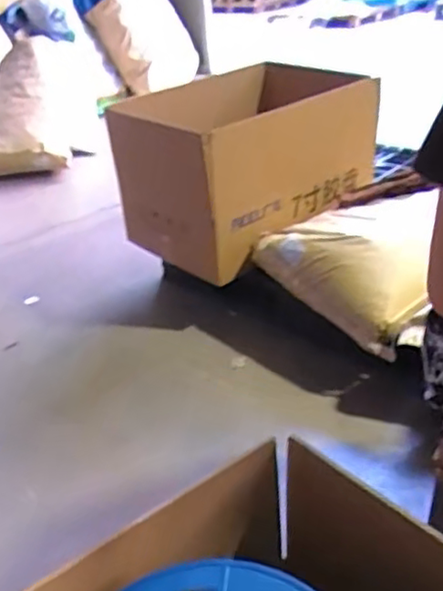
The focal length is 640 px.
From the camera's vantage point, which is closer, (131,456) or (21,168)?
(131,456)

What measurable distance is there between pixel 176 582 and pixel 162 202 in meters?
0.985

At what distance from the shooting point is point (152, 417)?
1.425m

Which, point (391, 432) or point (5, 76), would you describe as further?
point (5, 76)

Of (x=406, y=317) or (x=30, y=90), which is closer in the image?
(x=406, y=317)

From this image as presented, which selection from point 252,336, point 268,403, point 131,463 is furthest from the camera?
point 252,336

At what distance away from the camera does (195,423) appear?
139.4cm

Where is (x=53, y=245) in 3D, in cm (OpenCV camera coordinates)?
(-58.4, -17.3, 220.0)

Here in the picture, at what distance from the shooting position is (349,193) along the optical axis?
5.786ft

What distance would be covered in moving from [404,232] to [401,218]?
6.0 centimetres

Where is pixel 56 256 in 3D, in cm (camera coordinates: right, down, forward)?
(-56.0, -13.2, 215.4)

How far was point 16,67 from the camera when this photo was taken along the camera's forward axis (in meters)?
2.608

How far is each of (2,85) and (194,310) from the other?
4.747 feet

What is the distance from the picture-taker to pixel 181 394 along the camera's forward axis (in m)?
1.493

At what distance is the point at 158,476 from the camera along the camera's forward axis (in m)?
1.264

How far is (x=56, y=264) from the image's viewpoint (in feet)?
6.935

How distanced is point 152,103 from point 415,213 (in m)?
0.691

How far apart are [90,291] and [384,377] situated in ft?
3.171

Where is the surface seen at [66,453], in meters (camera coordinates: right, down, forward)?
(-0.326, 0.333, 1.347)

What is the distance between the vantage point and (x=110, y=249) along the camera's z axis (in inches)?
83.39

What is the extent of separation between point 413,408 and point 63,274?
1.164m

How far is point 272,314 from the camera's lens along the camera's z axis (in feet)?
5.566

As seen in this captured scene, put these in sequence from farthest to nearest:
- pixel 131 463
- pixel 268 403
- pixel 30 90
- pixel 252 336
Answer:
pixel 30 90
pixel 252 336
pixel 268 403
pixel 131 463
